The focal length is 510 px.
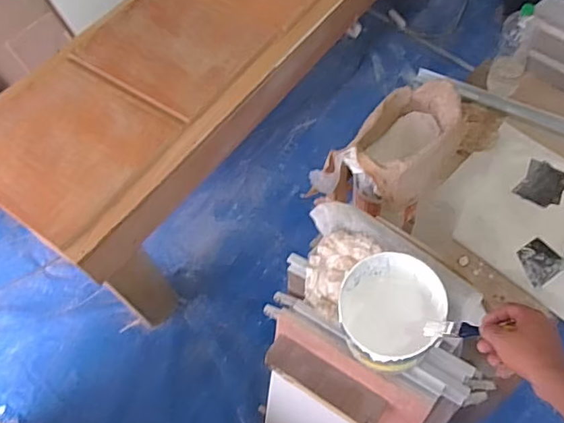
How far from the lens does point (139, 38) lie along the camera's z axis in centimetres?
158.4

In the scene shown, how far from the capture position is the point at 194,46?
1.550m

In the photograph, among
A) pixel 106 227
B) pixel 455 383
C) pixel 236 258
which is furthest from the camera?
pixel 236 258

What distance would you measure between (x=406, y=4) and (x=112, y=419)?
2.163 metres

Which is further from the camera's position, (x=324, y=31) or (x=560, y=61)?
(x=324, y=31)

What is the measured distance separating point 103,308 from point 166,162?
2.402 ft

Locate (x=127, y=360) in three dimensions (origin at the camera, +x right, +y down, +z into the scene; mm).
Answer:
(-523, 505, 1775)

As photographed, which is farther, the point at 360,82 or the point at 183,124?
the point at 360,82

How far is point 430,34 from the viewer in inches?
96.12

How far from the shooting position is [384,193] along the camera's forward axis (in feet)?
3.820

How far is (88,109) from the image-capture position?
4.790 ft

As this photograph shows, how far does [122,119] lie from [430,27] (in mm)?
1656

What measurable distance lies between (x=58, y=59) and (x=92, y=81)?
0.149m

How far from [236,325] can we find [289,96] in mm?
969

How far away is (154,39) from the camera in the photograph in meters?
1.576

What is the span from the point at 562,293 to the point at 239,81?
3.359 ft

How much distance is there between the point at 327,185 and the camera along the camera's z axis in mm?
1192

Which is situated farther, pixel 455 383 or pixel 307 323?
pixel 307 323

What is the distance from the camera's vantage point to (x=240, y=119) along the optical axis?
1.514m

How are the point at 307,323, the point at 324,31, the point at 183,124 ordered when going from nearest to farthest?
1. the point at 307,323
2. the point at 183,124
3. the point at 324,31

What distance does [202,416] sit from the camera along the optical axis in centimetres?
170.7

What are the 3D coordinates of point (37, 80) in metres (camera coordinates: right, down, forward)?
(-0.705, -0.378, 1.522)

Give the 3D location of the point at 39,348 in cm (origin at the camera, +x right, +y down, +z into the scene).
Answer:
(-84.7, 47.9, 184.9)
